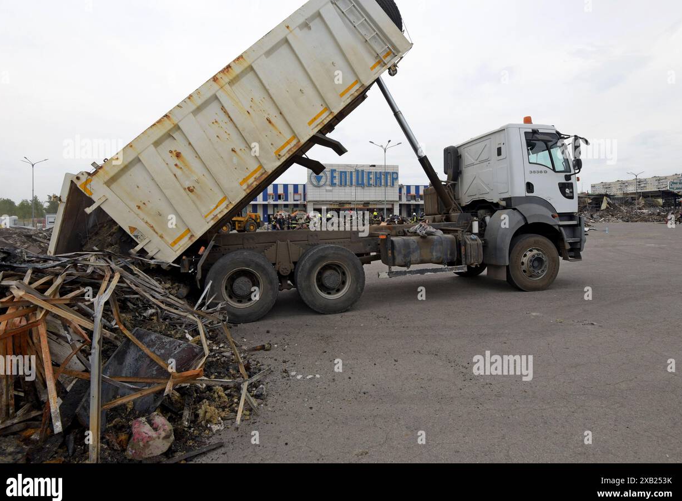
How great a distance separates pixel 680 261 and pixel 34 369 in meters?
15.0

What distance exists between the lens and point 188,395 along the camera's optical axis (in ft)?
10.5

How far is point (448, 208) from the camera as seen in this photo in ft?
27.6

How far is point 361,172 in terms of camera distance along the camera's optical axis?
4541 centimetres

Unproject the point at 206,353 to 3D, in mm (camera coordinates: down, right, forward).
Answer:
(908, -1178, 3341)

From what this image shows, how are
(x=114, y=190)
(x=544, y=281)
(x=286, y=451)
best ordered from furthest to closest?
(x=544, y=281), (x=114, y=190), (x=286, y=451)

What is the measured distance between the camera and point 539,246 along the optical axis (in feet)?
25.4

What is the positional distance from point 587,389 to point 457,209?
211 inches

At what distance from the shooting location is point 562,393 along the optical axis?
11.3ft

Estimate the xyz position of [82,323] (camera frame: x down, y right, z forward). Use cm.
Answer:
(55, -196, 289)

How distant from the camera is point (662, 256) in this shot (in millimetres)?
12501

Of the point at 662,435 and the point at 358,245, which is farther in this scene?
the point at 358,245

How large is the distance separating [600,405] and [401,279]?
22.5 ft

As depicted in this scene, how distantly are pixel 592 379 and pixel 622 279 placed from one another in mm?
6462

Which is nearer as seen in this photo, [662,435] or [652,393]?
[662,435]

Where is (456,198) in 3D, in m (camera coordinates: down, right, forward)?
(-1.21, 2.69, 8.82)

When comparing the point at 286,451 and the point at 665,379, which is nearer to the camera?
the point at 286,451

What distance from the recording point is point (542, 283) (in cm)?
776

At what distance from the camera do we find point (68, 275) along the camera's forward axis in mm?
3655

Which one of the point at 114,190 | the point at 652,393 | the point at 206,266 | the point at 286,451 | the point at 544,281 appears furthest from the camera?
the point at 544,281

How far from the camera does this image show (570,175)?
25.8 ft

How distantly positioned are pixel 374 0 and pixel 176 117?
3.34 meters

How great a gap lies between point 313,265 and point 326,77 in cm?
290
